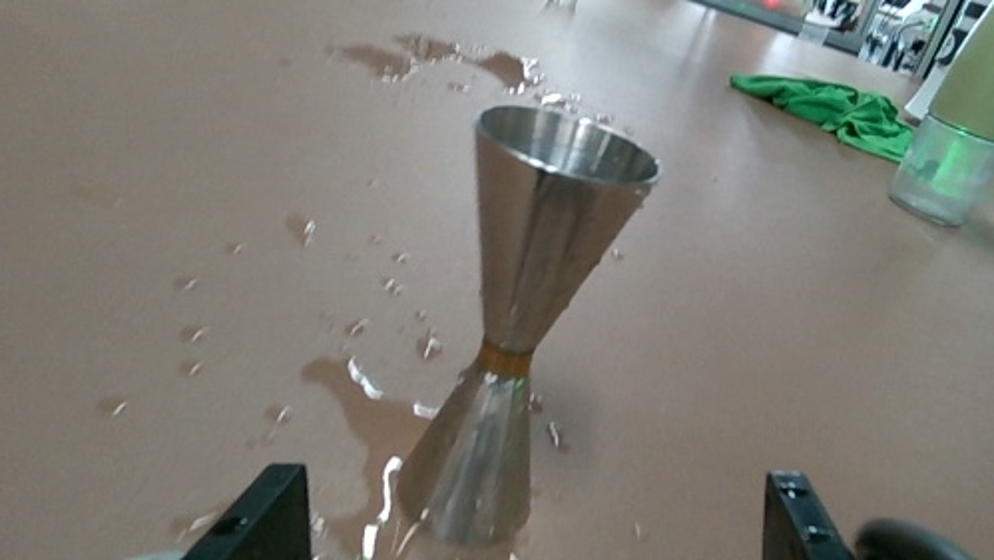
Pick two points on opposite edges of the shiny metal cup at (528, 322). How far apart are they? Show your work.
Real size ≈ 12.4 cm
Edges: (480, 543), (574, 117)
Size in the image = √((574 - 480)² + (543 - 117)²) = 436 px
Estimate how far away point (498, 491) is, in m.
0.223
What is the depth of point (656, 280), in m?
0.411
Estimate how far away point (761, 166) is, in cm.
68.3
